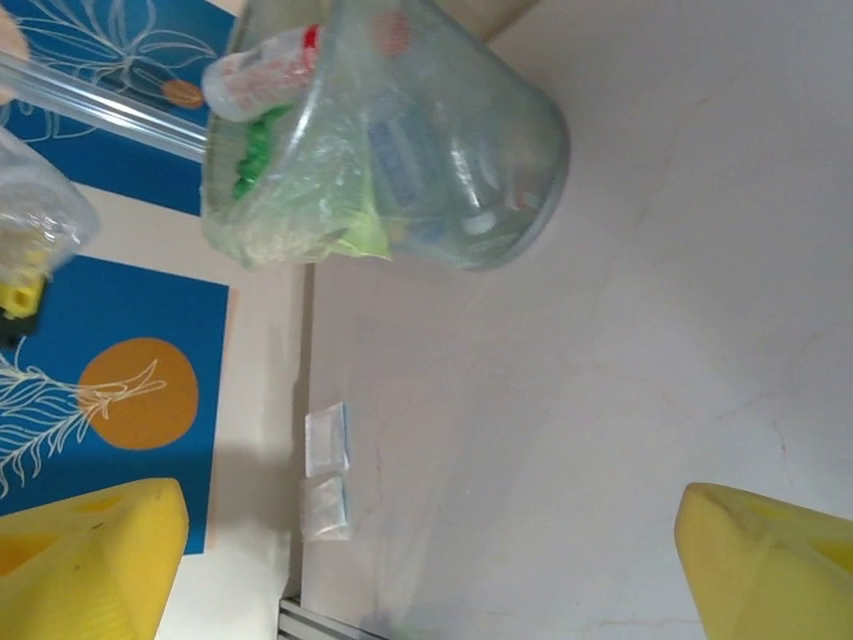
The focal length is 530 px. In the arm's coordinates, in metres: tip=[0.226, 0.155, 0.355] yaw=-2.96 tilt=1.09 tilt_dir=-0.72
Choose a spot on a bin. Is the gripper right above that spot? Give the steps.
Bin: pixel (421, 150)
Where the gripper would land: right of the picture
Error right in the picture ≈ -0.198 m
Error up in the picture ≈ 0.256 m
Picture right, in the arm's axes = (cos(yaw), sin(yaw)) = (cos(-2.96), sin(-2.96)) = (-0.984, -0.181)
Picture up, in the arm's axes = (-sin(yaw), cos(yaw)) = (0.181, -0.984)
Move = error right × picture right + error up × picture up = -0.198 × (-0.984, -0.181) + 0.256 × (0.181, -0.984) = (0.241, -0.216) m
New position = tip + move = (0.226, 0.155) + (0.241, -0.216) = (0.467, -0.061) m
Length of the move = √(0.241² + (-0.216)²) = 0.324 m
Lined up (within 0.02 m)? 0.324 ≥ 0.02, so no
